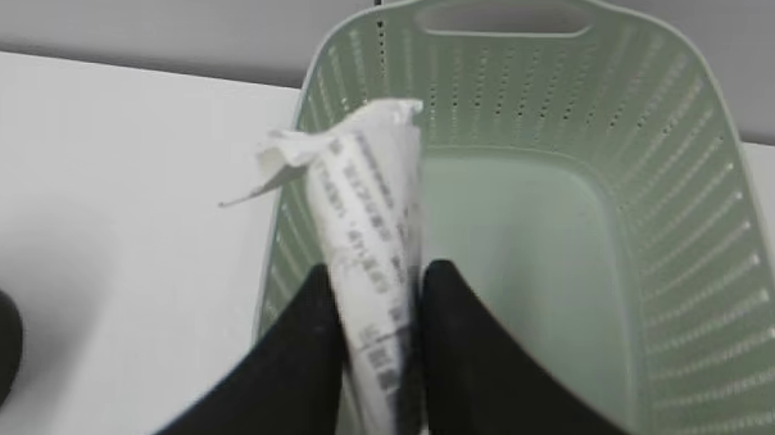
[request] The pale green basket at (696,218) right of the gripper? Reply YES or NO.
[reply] YES
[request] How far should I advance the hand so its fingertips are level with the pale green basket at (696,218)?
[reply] 110 millimetres
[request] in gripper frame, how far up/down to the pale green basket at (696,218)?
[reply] 40 millimetres down
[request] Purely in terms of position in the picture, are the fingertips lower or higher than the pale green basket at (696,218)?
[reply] lower
